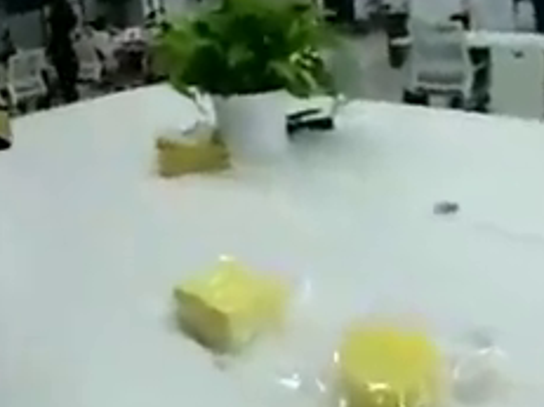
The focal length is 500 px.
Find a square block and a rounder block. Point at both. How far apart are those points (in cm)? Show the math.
Square block: pixel (229, 302), depth ≈ 42.4 cm
Rounder block: pixel (387, 368), depth ≈ 32.9 cm
Offset across the image ≈ 12.4 cm
Depth offset = 42.4 - 32.9 = 9.5 cm
Straight-line distance = √(offset across the image² + depth offset²) = √(12.4² + 9.5²) = 15.6 cm
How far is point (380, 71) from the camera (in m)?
5.27
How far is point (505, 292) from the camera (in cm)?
45.6
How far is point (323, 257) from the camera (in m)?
0.58
